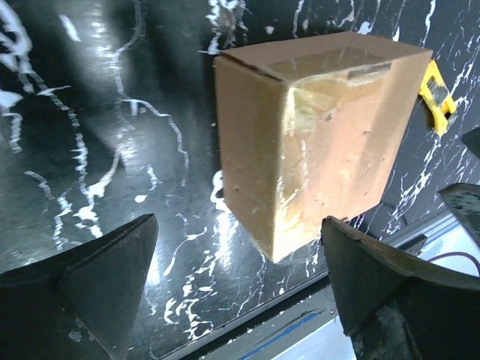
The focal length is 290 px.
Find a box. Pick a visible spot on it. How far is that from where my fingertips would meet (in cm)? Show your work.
Where the fingertips would meet: at (237, 220), depth ~ 14.9 cm
Box: at (313, 110), depth ~ 13.2 cm
Ahead = object depth - fingertip depth = 13.2 - 14.9 = -1.7 cm
Right of the fingertips ~ 3.5 cm
Down from the fingertips ~ -5.2 cm
Total distance = sqrt(ahead**2 + right**2 + down**2) = sqrt((-1.7)**2 + 3.5**2 + (-5.2)**2) = 6.5 cm
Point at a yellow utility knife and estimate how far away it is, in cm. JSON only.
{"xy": [433, 91], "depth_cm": 28.1}
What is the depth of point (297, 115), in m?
0.128
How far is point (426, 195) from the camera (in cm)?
44.8
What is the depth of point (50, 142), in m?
0.138
